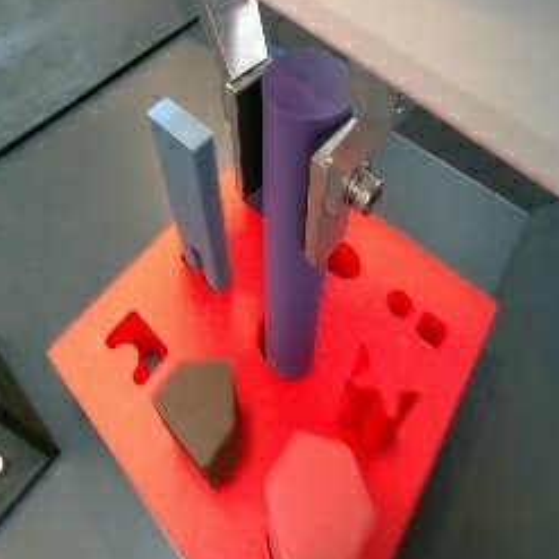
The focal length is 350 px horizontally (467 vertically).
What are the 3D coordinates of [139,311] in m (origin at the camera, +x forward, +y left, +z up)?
(0.255, 0.102, -0.017)

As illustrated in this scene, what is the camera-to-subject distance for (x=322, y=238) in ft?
0.442

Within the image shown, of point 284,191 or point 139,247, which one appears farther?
point 139,247

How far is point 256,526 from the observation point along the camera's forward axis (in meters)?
0.195

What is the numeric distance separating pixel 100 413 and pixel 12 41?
395mm

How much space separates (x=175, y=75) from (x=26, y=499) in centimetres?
40.0

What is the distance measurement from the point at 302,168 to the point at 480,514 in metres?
0.189

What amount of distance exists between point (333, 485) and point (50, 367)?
27.7 cm

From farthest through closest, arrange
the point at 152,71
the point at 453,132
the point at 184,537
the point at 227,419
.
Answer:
the point at 152,71 > the point at 453,132 > the point at 184,537 > the point at 227,419

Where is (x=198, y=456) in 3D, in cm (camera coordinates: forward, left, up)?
(16.2, 3.8, -6.1)

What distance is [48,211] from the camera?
1.202 feet

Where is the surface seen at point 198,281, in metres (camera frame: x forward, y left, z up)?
(0.267, 0.062, -0.001)

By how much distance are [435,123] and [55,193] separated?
422 millimetres

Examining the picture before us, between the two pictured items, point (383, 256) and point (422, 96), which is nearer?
point (422, 96)

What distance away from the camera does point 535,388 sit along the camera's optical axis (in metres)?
0.235

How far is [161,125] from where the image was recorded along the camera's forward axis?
0.190 meters

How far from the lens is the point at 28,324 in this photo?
0.307 metres

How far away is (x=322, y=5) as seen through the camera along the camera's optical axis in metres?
0.077

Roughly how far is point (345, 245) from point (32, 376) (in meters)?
0.270

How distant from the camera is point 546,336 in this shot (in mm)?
255

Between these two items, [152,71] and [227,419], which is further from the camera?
[152,71]

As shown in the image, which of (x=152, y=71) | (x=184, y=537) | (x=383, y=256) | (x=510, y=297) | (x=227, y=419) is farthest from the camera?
(x=152, y=71)

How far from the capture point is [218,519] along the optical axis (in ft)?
0.644
